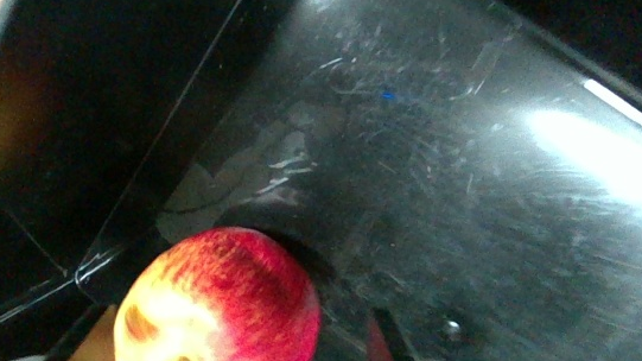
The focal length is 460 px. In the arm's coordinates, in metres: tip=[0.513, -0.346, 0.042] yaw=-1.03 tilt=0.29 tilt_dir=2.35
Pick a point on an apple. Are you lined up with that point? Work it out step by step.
Apple: at (218, 335)
Going straight down, the gripper lands at: (240, 335)
Gap right in the picture ≈ 0.003 m
Gap up in the picture ≈ 0.015 m
Picture right, in the arm's axes = (cos(yaw), sin(yaw)) = (cos(-1.03), sin(-1.03)) = (0.515, -0.857)
Picture up, in the arm's axes = (-sin(yaw), cos(yaw)) = (0.857, 0.515)
Move = gap right * picture right + gap up * picture up = 0.003 * (0.515, -0.857) + 0.015 * (0.857, 0.515) = (0.014, 0.005) m
Goal = tip + move = (0.513, -0.346) + (0.014, 0.005) = (0.527, -0.341) m
Length of the move = sqrt(0.014^2 + 0.005^2) = 0.015 m
Lined up (within 0.02 m)? 0.015 < 0.02, so yes
